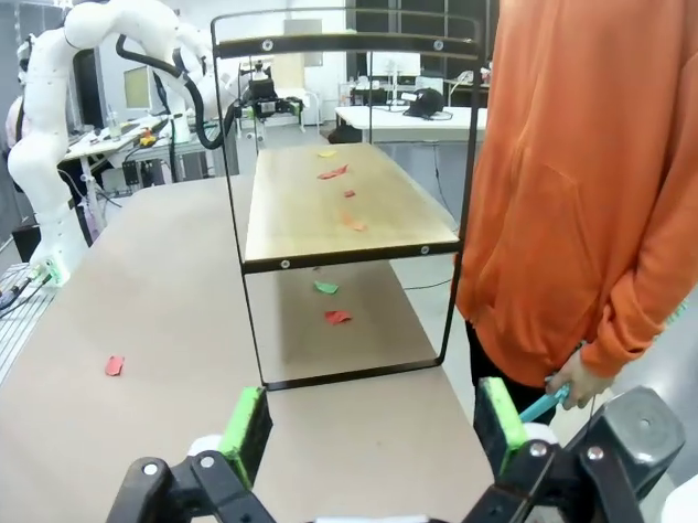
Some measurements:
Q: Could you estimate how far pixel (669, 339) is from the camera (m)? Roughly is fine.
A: Looks like 1.40 metres.
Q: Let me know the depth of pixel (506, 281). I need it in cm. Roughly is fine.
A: The depth is 58 centimetres.
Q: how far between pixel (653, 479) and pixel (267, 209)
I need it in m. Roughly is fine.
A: I'd say 1.12 metres.
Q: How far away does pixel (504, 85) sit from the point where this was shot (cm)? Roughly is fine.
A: About 53 centimetres from the camera.
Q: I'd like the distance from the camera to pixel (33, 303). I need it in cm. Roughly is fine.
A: Looks like 78 centimetres.
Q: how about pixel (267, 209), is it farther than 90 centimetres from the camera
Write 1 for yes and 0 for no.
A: 0
